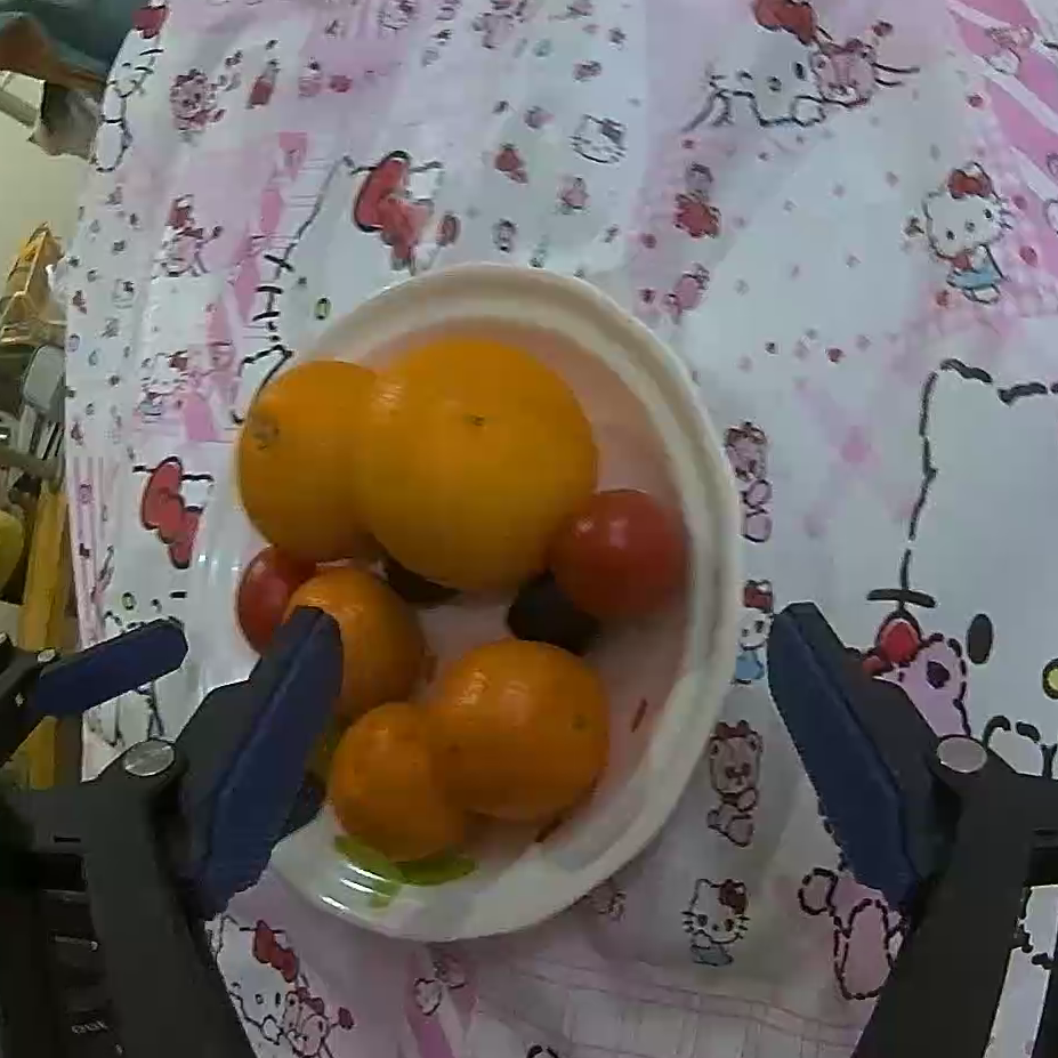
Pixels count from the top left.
<question>Can you estimate how wide the small red tomato seen at 616,557 actually is, in cm? No need to be exact. Just the number.</question>
<answer>3</answer>
<question>How far back from the lens is the dark fruit seen at 540,613, in cm? No need to be exact. Just the number.</question>
<answer>17</answer>
